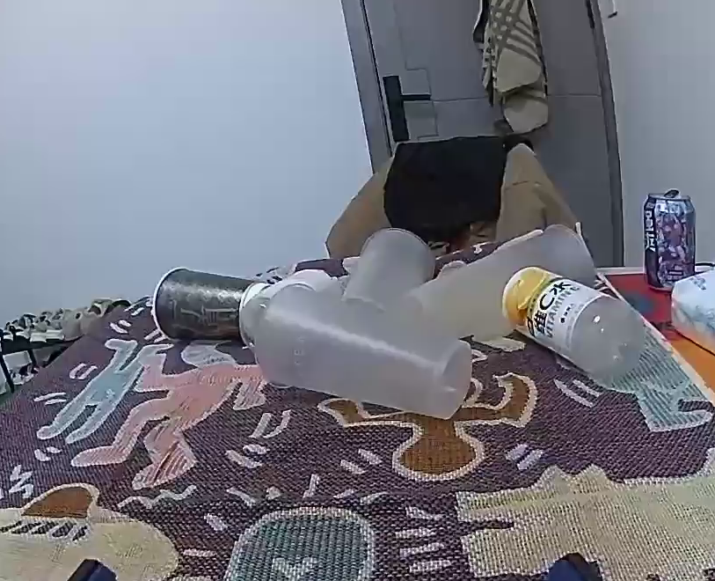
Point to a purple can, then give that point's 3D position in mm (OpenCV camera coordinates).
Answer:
(671, 239), at (358, -75, 547)

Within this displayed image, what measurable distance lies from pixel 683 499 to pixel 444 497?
5.52 inches

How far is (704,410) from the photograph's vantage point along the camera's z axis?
31.5 centimetres

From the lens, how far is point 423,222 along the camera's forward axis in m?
1.177

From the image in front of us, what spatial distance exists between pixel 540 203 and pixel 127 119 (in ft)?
5.190

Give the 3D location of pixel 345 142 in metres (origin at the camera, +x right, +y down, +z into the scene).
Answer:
(-0.039, -0.530, 1.874)

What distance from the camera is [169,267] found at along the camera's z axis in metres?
2.038

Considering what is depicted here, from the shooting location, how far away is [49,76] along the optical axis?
1825 mm

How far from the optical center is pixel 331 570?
24.4cm

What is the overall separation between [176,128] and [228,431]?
1.743m

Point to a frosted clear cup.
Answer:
(366,356)

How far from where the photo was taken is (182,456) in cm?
36.8

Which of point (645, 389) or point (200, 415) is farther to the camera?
point (200, 415)

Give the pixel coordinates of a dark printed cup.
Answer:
[203,304]

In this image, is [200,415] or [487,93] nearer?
[200,415]

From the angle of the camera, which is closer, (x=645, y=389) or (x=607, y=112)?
(x=645, y=389)

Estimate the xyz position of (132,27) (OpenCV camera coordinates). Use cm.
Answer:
(-82.0, -105.0, 177.2)

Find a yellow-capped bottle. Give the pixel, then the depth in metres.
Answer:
(577, 321), 0.386 metres

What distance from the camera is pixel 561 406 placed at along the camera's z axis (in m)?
0.364

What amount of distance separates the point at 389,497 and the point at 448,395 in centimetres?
9.3

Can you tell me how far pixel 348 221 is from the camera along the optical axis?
1275 millimetres
